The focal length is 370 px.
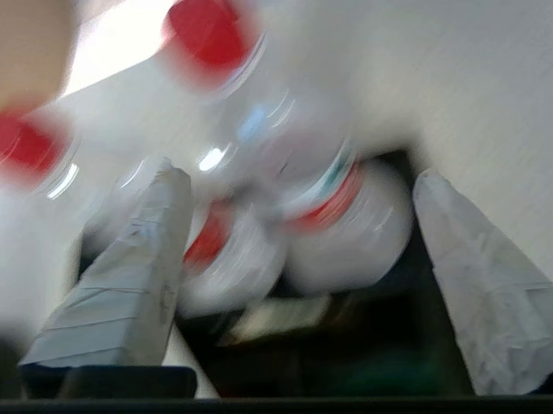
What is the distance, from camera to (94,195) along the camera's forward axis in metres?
0.39

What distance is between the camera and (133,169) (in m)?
0.38

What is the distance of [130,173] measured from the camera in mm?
375

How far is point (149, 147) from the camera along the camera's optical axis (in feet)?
1.24

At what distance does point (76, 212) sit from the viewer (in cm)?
38.7

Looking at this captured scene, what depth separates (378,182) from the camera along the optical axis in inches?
10.54

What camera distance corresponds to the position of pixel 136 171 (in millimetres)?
372

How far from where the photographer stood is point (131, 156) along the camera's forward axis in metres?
0.38

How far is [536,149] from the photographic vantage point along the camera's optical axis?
237 millimetres

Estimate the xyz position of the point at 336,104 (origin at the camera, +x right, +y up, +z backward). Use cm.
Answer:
(5.1, 8.7, -31.6)

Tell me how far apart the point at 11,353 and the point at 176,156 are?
247 mm

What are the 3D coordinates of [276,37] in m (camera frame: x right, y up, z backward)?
(-0.001, 0.169, -0.369)

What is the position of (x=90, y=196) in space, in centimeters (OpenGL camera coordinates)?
(-19.6, 1.1, -38.7)
